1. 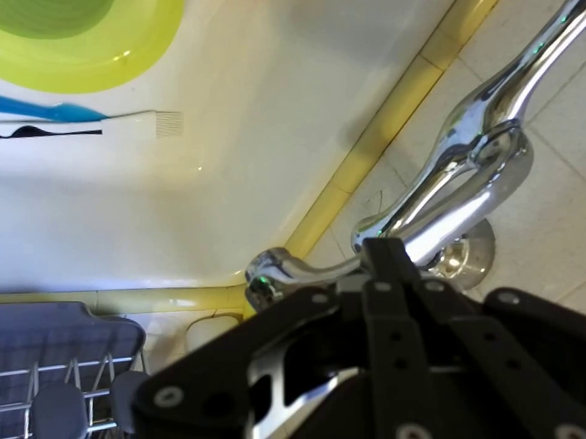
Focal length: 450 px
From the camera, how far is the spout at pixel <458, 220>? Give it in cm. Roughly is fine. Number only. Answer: 22
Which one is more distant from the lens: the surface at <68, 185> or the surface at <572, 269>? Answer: surface at <68, 185>
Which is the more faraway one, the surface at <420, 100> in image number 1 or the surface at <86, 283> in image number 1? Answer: surface at <86, 283> in image number 1
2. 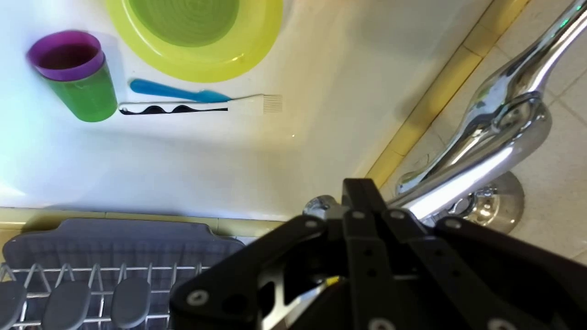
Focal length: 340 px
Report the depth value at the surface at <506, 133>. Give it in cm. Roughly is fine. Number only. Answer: 20
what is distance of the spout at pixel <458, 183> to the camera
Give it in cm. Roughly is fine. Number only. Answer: 21
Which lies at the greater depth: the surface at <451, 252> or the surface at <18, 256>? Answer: surface at <18, 256>
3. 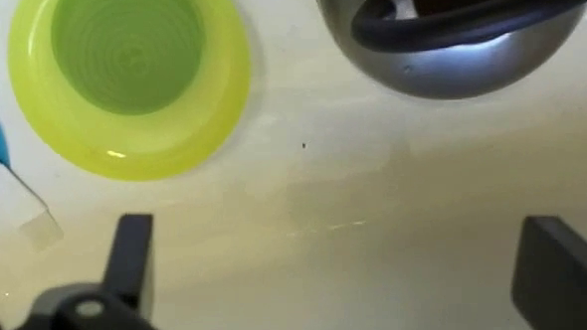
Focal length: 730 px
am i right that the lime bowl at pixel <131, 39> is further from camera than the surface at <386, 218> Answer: No
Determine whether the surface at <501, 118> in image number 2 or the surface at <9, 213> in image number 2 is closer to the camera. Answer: surface at <501, 118> in image number 2
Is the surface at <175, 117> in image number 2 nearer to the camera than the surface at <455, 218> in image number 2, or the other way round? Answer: surface at <455, 218> in image number 2
